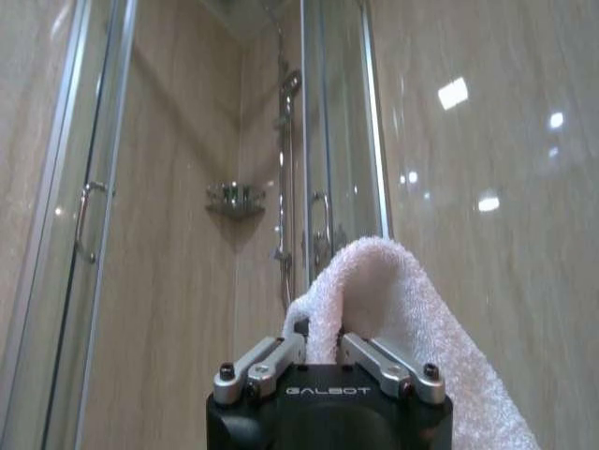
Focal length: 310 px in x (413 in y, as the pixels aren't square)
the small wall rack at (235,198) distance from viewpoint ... 159.9 cm
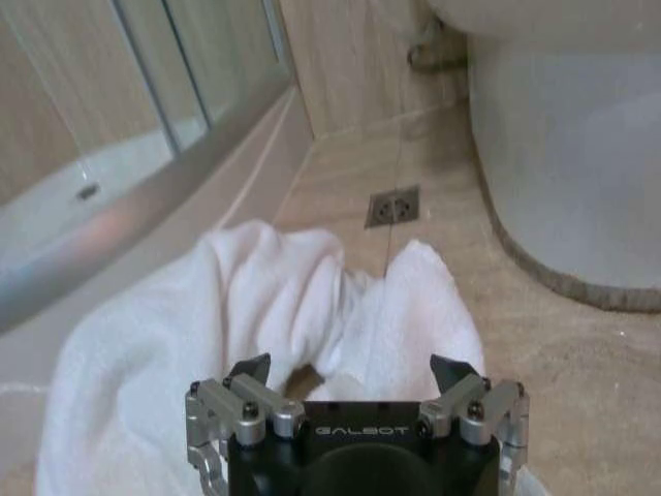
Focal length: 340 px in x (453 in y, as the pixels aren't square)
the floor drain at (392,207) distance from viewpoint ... 65.6 cm
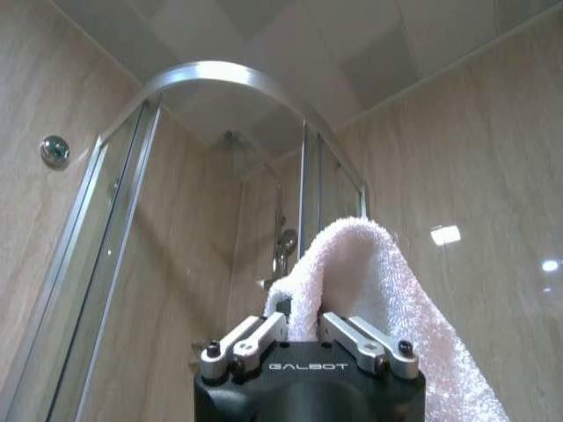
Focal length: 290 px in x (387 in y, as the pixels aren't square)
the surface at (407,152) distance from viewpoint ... 131.0 cm
